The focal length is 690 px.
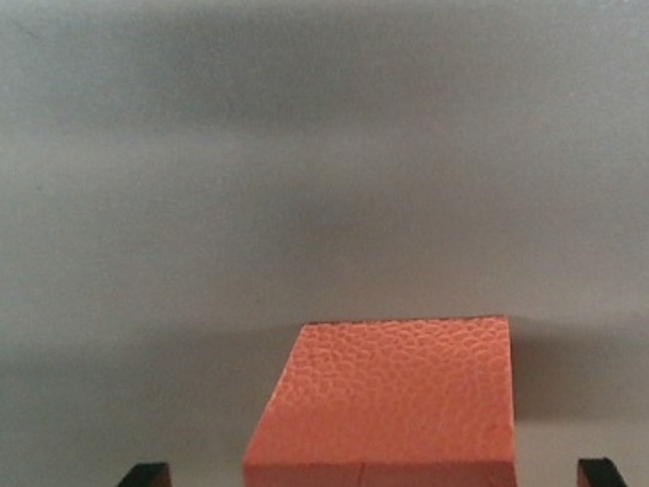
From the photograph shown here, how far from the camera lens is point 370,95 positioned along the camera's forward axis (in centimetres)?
17.1

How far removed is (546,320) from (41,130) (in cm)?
14.7

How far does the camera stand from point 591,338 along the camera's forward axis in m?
0.18

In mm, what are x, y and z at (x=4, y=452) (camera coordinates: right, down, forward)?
(-107, 70, 250)

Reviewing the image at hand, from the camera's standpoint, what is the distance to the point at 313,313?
201 mm

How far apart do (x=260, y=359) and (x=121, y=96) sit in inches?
3.32

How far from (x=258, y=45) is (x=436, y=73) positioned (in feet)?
0.15

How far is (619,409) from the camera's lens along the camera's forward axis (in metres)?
0.19

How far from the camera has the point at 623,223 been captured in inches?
6.65

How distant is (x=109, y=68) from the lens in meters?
0.18

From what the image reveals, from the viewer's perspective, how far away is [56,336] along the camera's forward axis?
0.23m

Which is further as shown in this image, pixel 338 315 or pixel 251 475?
pixel 338 315

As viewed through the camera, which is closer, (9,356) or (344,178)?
(344,178)

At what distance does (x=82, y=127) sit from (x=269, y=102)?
5.3cm

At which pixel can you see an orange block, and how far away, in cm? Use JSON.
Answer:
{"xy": [388, 477], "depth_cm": 14.6}

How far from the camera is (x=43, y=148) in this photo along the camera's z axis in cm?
19.9

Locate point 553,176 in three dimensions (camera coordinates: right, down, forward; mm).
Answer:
(58, -17, 169)

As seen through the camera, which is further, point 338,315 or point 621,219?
point 338,315
